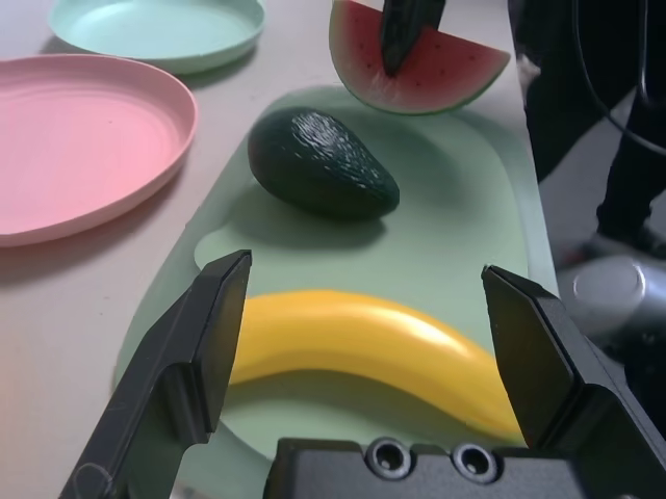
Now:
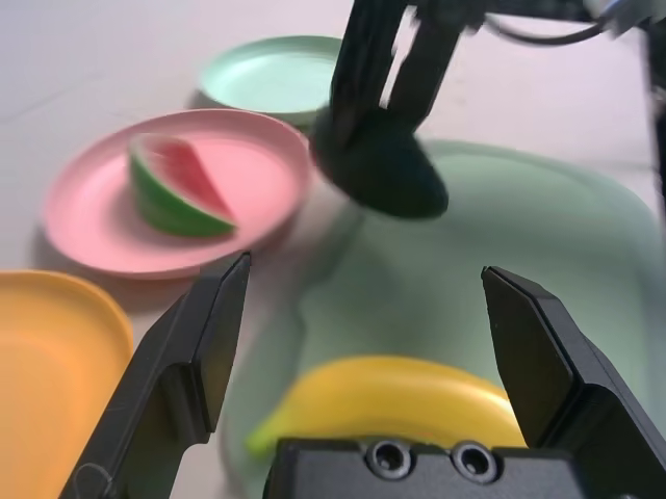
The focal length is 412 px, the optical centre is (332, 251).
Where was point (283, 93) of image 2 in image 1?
[159, 43]
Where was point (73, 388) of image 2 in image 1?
out of view
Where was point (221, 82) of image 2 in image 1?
[81, 29]
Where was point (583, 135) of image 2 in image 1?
hidden
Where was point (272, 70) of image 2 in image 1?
[144, 18]
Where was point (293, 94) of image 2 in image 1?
[172, 44]
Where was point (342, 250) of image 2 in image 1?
[239, 199]
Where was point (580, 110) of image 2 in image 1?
hidden
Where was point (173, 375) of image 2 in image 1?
on the gripper
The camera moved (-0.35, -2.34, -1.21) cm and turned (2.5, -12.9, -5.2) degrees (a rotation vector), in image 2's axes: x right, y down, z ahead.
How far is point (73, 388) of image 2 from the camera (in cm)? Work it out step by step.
Same point in image 1: out of view, so can't triangulate
Estimated depth ≈ 22.1 cm
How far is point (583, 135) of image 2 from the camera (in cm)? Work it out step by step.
Same point in image 1: hidden, so can't triangulate
Estimated depth ≈ 38.4 cm
